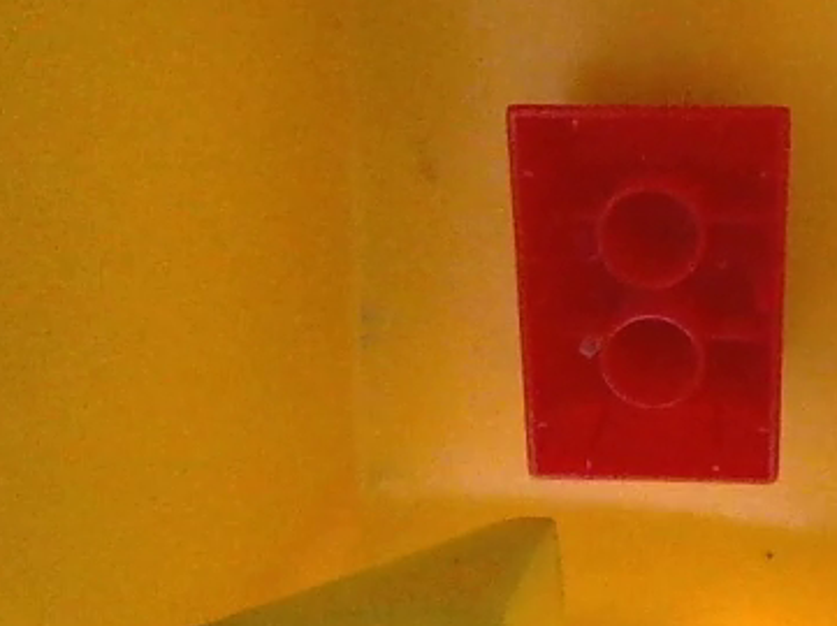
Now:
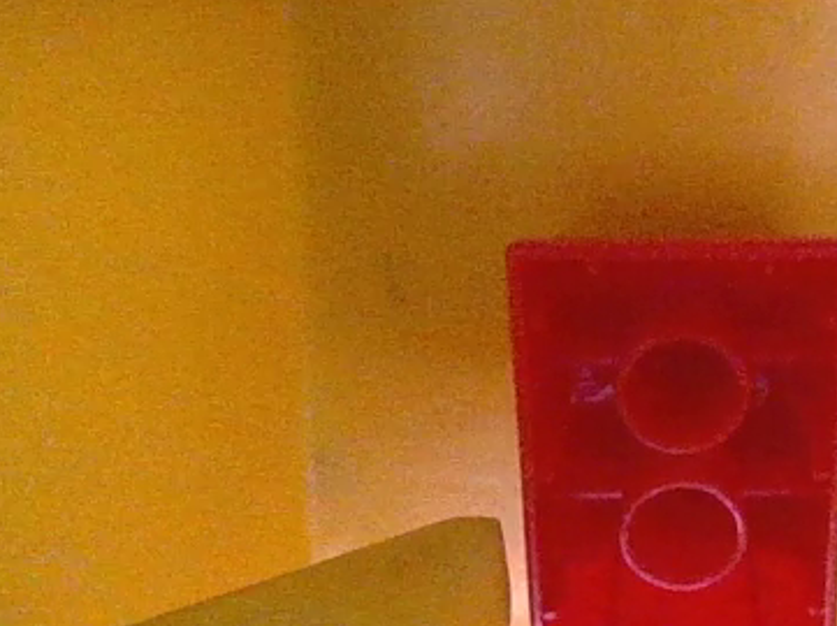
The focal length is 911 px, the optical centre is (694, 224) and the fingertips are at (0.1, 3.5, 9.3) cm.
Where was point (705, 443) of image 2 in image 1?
[669, 280]
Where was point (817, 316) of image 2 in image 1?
[759, 169]
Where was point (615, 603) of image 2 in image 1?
[596, 417]
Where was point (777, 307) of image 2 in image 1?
[727, 161]
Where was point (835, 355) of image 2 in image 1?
[775, 203]
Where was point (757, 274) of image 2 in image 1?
[709, 132]
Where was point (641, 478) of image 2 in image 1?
[616, 310]
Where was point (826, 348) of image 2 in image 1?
[767, 197]
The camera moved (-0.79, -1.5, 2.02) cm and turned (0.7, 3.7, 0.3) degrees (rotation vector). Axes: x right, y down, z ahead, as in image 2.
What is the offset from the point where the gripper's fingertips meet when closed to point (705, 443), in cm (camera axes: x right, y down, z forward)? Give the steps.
Match in image 1: (669, 280)
Lens distortion: small
Corrected for the turn = (669, 280) rotated by (-0.7, -3.7, -0.3) degrees = (610, 292)
Parallax in y = 292 - 443 = -151 px
Pixels from centre = 292 - 224 = 68 px
Depth = (focal length × move down - pixels from centre × move ahead) / parallax = (911 × (-1.5) - 68 × 2.02) / (-151) = (-1366.5 - 137.36) / (-151) = -1503.86 / (-151) = 10.0 cm
Right of the camera = (x - centre x) × depth / focal length = (705 - 694) × 10.0 / 911 = 0.1 cm
Down from the camera = (y - centre y) × depth / focal length = (443 - 224) × 10.0 / 911 = 2.4 cm
From the fingertips = (right, down, depth) - fingertips = (0.1, 2.4, 10.0) - (0.1, 3.5, 9.3) = (0.0, -1.1, 0.7) cm
Is that point where the fingertips would close? maybe
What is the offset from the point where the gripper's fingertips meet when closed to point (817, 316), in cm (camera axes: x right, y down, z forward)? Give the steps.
Match in image 1: (759, 169)
Lens distortion: small
Corrected for the turn = (759, 169) rotated by (-0.7, -3.7, -0.3) degrees = (700, 180)
Parallax in y = 180 - 316 = -136 px
Pixels from centre = 180 - 224 = -44 px
Depth = (focal length × move down - pixels from centre × move ahead) / parallax = (911 × (-1.5) - (-44) × 2.02) / (-136) = (-1366.5 - (-88.88)) / (-136) = -1277.62 / (-136) = 9.4 cm
Right of the camera = (x - centre x) × depth / focal length = (817 - 694) × 9.4 / 911 = 1.3 cm
Down from the camera = (y - centre y) × depth / focal length = (316 - 224) × 9.4 / 911 = 0.9 cm
From the fingertips = (right, down, depth) - fingertips = (1.3, 0.9, 9.4) - (0.1, 3.5, 9.3) = (1.2, -2.6, 0.1) cm
Is that point where the fingertips would close? no
